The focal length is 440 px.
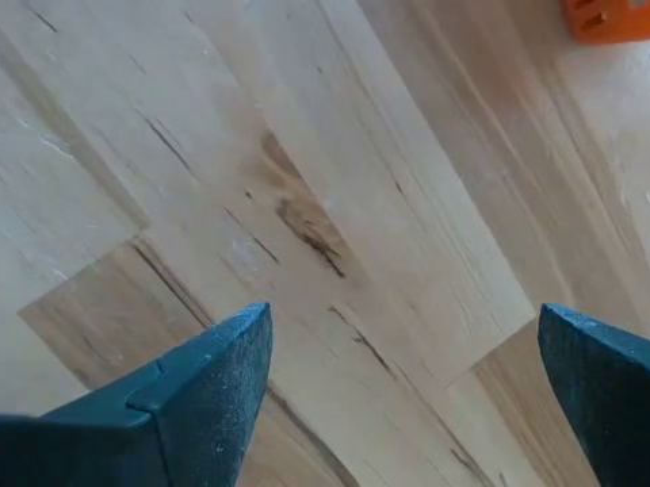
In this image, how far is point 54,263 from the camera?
13.3 cm

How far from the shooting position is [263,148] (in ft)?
0.450

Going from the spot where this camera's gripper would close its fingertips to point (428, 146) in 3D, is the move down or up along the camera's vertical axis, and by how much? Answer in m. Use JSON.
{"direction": "up", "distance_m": 0.051}

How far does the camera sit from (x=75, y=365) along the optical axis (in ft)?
0.447

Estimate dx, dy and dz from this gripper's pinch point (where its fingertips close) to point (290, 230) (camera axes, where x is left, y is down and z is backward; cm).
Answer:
(3.2, -2.3, -3.4)

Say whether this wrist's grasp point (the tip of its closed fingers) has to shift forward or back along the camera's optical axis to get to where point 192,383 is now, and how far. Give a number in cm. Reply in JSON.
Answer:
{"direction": "back", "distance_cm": 3.7}

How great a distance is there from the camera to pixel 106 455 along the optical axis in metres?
0.052

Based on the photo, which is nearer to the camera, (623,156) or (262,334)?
(262,334)

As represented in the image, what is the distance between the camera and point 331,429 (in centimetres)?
15.0

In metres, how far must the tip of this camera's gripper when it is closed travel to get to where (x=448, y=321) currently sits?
0.051

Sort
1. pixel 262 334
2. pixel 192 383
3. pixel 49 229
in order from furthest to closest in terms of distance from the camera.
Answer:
pixel 49 229, pixel 262 334, pixel 192 383

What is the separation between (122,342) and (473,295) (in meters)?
0.114

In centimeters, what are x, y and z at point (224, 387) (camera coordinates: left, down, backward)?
(1.8, 2.6, -8.1)

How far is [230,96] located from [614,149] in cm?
13.7

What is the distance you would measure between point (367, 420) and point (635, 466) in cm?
9.4

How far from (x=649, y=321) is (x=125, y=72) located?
206mm

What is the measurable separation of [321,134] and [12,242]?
0.302 feet

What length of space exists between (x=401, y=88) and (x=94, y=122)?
0.091 meters

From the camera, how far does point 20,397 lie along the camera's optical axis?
0.135 meters

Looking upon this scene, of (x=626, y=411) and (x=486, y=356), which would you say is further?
(x=486, y=356)

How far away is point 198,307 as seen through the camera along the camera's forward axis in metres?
0.140

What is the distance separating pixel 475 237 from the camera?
0.493 ft

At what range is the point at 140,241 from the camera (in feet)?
0.443

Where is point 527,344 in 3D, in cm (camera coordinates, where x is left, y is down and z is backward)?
(-7.6, 3.8, -15.8)

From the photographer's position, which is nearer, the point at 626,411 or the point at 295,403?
the point at 626,411

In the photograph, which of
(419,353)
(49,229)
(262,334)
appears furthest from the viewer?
(419,353)

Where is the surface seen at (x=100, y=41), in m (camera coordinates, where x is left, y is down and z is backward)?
(0.061, -0.056, -0.128)
